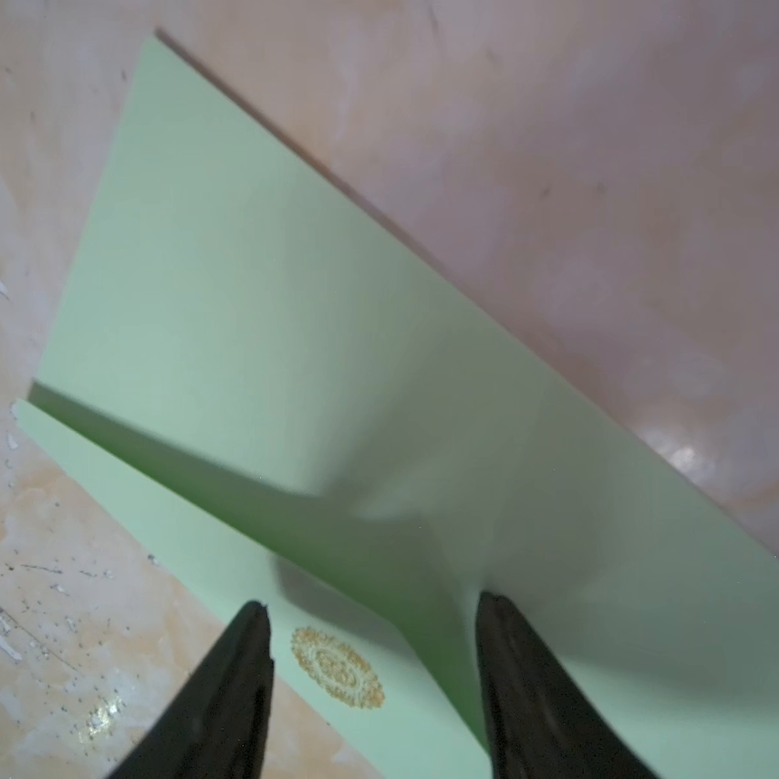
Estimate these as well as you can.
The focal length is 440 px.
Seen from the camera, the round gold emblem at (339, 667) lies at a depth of 5 inches.
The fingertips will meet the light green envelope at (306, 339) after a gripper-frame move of 1 inch left, 2 inches up and 1 inch forward.
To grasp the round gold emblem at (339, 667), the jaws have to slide left.
